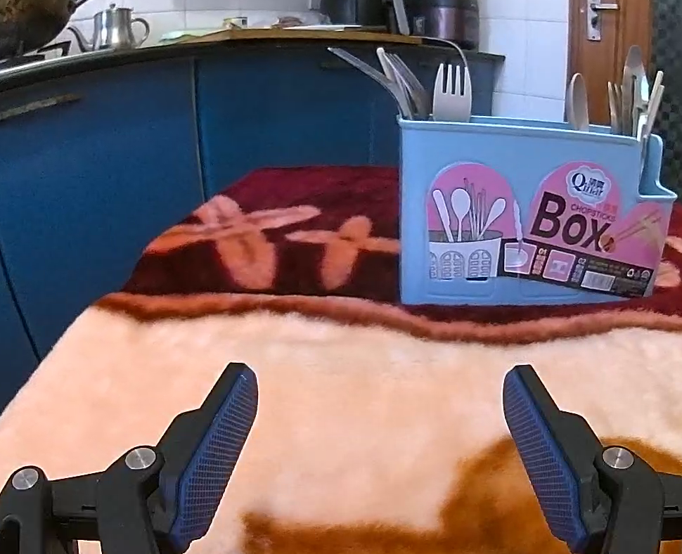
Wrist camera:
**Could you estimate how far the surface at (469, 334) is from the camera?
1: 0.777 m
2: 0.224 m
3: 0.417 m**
2

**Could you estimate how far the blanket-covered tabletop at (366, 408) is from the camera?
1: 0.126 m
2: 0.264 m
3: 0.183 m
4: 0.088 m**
3

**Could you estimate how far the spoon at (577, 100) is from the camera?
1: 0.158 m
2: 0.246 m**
2

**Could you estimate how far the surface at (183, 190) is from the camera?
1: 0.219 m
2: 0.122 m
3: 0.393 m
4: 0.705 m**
4

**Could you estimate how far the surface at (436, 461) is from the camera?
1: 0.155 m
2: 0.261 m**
1

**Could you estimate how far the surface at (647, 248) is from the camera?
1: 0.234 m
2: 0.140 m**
1

